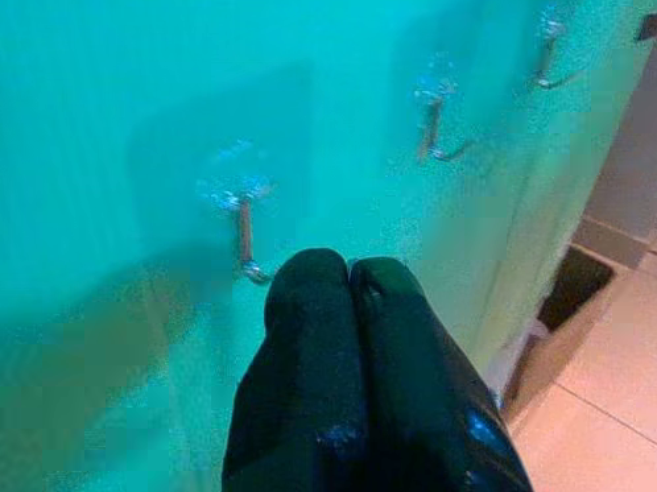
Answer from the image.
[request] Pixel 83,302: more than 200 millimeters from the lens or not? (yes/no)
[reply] no
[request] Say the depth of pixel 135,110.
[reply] 91 millimeters
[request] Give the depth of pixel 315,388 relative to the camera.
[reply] 63 millimeters
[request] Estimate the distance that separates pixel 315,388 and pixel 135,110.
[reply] 59 millimeters
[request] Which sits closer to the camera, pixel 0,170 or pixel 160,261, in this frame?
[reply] pixel 0,170
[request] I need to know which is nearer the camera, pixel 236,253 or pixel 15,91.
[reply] pixel 15,91
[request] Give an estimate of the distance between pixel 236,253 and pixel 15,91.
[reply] 62 millimeters
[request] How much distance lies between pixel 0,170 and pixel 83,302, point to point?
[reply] 32 millimeters
